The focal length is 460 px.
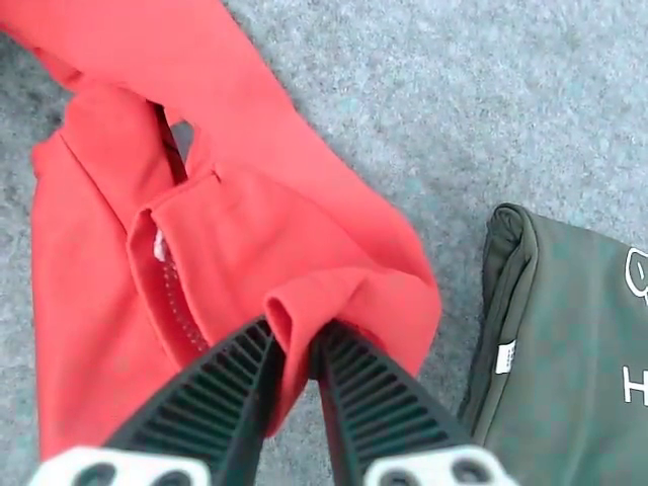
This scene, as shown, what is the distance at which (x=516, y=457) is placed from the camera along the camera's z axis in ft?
0.732

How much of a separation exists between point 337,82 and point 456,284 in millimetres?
125

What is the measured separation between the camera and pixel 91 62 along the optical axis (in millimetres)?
184

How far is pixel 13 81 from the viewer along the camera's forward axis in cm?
19.6

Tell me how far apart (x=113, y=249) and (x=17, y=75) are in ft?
0.305

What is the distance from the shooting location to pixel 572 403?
0.235 metres

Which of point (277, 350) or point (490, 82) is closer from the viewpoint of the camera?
point (277, 350)

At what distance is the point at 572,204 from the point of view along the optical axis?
0.279m

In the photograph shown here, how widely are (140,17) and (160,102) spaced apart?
3.4 cm

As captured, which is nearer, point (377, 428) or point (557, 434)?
point (377, 428)

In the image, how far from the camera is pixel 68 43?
182mm

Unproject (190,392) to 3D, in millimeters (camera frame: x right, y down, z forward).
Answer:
(-29, 30, 93)

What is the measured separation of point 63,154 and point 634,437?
12.11 inches

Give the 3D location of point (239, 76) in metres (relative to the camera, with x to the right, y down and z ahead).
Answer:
(-0.041, -0.073, 0.199)

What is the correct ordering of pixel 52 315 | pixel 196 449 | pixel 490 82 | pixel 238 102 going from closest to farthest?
pixel 196 449 → pixel 52 315 → pixel 238 102 → pixel 490 82

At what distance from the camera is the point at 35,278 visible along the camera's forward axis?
0.173m

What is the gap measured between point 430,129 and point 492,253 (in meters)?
0.077

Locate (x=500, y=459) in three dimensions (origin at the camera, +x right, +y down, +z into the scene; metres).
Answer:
(0.081, 0.104, 0.222)

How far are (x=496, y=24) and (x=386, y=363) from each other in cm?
24.9

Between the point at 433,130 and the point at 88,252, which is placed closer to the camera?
the point at 88,252

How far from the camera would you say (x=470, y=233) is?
0.255 m

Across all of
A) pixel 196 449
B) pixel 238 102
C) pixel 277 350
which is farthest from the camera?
pixel 238 102

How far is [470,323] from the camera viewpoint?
0.820 feet
